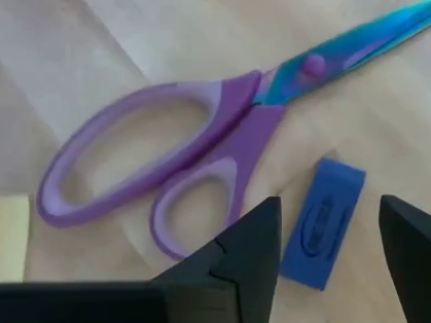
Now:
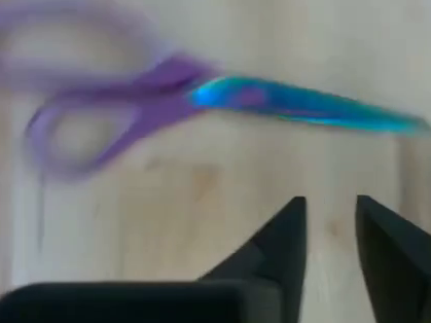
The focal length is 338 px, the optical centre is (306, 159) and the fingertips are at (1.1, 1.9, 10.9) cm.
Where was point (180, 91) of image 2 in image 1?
[251, 108]
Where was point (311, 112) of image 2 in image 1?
[371, 46]
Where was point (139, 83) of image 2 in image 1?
[216, 125]
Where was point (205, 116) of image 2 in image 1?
[290, 119]
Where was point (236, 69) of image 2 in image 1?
[279, 61]
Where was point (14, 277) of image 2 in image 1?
out of view
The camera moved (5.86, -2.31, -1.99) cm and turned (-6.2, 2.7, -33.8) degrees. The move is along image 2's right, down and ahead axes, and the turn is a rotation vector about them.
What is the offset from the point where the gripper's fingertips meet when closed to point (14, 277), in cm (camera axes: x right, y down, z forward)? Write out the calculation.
Same point in image 1: out of view, so can't triangulate
Estimated depth ≈ 14.6 cm
Right of the camera ≈ -12.8 cm
Down from the camera ≈ 5.2 cm
From the fingertips = (right, down, depth) − fingertips = (-12.8, 5.2, 14.6) − (1.1, 1.9, 10.9) = (-13.9, 3.3, 3.7) cm
Is that point where the fingertips would close? no
